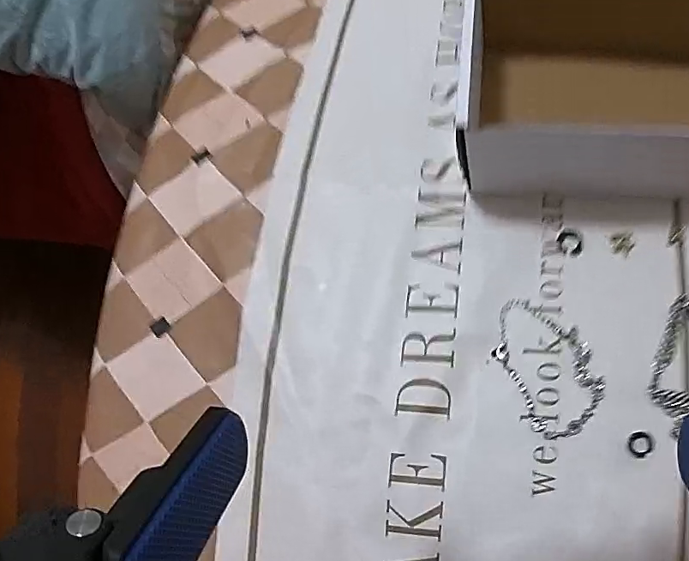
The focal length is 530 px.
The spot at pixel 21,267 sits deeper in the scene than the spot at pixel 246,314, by 72.3 cm.
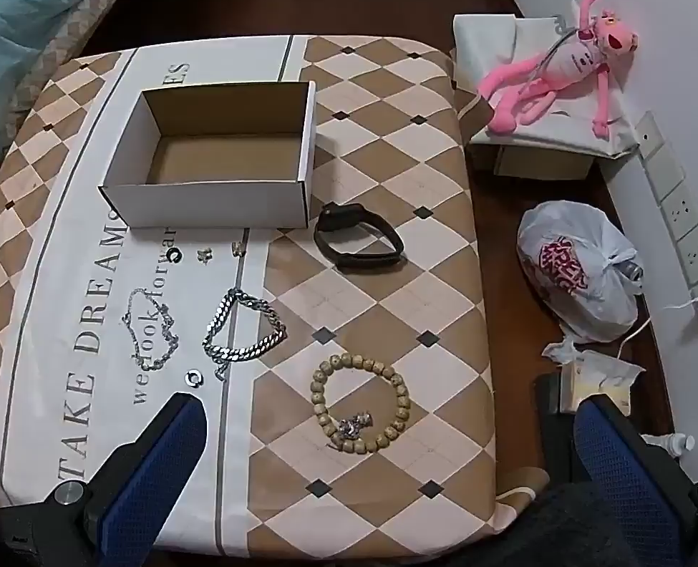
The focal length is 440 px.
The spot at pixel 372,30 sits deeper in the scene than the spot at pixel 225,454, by 90.1 cm.
